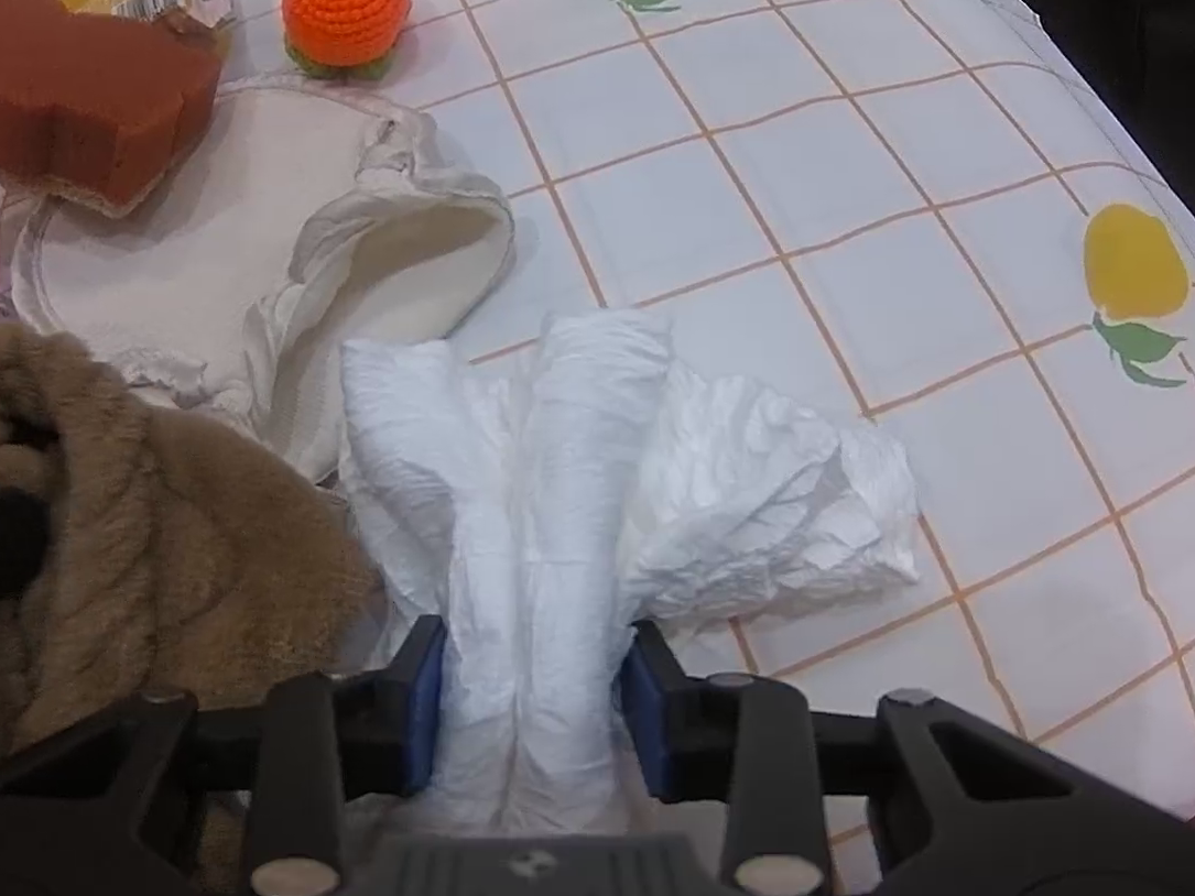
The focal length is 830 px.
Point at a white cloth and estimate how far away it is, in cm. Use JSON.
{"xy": [591, 487], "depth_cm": 12.9}
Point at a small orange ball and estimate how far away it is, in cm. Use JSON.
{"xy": [346, 0], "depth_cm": 22.9}
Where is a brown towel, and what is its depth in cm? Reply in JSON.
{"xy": [199, 567], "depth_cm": 14.3}
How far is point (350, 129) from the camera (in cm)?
24.7
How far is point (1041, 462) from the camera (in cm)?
17.5
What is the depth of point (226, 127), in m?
0.254
